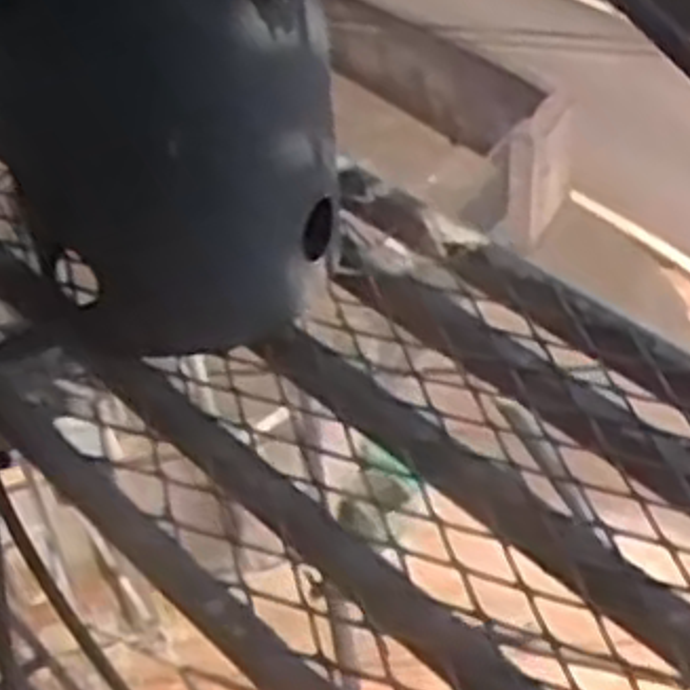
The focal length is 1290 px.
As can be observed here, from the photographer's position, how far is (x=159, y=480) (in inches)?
35.81

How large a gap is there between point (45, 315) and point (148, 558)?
0.352m

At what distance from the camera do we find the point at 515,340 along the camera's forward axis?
0.993m

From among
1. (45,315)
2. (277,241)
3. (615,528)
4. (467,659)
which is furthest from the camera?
(45,315)

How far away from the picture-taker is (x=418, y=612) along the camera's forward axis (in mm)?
791

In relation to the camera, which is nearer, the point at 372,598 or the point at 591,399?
the point at 372,598

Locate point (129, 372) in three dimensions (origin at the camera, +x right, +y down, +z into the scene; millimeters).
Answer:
(-166, 22, 1017)

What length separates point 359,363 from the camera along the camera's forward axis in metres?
1.001

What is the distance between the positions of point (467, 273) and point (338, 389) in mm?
173

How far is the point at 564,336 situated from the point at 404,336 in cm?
13.0

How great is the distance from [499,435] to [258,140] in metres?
0.267

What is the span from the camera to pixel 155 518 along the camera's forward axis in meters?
0.885

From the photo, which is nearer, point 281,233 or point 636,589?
point 636,589

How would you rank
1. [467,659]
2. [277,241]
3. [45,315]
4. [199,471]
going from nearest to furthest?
1. [467,659]
2. [199,471]
3. [277,241]
4. [45,315]

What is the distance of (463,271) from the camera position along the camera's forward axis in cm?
107.6

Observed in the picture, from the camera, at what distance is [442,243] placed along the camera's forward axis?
1.124m

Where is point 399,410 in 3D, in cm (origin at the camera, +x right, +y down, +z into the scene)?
(4.0, 4.8, 94.4)

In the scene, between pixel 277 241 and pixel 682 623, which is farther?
pixel 277 241

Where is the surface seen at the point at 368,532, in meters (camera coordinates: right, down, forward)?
(0.016, 0.125, 0.858)

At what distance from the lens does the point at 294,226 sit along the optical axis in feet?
3.323

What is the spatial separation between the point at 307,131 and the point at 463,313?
19.8 cm

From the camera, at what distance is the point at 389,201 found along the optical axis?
1166 millimetres

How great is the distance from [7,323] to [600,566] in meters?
0.577
